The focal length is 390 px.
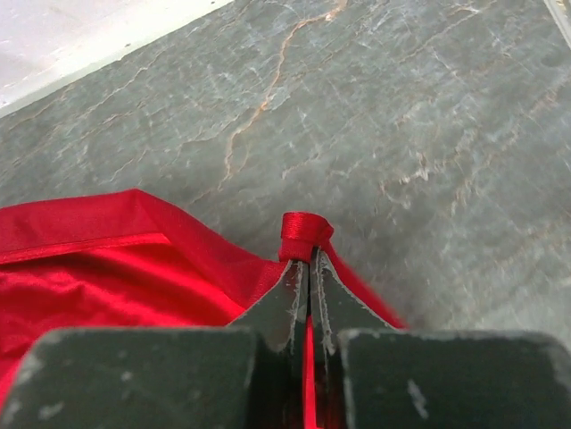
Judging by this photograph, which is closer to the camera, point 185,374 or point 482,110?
point 185,374

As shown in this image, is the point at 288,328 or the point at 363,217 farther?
the point at 363,217

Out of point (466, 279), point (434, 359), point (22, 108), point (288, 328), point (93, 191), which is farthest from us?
point (22, 108)

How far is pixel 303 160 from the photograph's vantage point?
1.029ft

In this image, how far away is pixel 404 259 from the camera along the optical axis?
0.884 feet

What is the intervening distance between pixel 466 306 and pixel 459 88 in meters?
0.160

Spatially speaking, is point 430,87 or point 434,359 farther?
point 430,87

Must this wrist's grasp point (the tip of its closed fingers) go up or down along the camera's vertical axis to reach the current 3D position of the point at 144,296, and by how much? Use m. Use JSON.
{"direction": "down", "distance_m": 0.043}

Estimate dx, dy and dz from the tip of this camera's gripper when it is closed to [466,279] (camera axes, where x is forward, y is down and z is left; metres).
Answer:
(0.103, 0.027, -0.113)

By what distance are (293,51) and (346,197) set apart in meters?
0.143

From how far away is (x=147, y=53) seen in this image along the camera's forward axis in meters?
0.399

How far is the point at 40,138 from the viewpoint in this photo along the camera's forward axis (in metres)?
0.425

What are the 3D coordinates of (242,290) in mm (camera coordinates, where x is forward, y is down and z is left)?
(262, 51, 28)

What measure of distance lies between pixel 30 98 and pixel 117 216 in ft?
0.841

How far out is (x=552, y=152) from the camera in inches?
9.81

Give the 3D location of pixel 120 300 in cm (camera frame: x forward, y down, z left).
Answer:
(29.7, 6.4, 12.2)

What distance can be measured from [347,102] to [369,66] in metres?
0.035

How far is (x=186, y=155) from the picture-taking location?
13.97 inches

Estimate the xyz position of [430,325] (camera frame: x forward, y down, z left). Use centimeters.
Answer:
(25.5, 7.6, -9.9)

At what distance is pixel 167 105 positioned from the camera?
0.375 m

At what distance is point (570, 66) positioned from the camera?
0.256 metres

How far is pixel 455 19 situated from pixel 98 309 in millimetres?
356

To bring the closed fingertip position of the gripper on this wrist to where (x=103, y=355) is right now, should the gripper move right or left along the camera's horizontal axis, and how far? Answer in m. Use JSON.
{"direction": "left", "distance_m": 0.026}

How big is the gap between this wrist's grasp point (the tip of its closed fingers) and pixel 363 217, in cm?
14.6

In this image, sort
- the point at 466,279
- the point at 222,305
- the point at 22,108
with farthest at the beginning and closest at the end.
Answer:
the point at 22,108 > the point at 222,305 > the point at 466,279

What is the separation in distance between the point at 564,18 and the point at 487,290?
0.673 feet

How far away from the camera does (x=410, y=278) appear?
265 millimetres
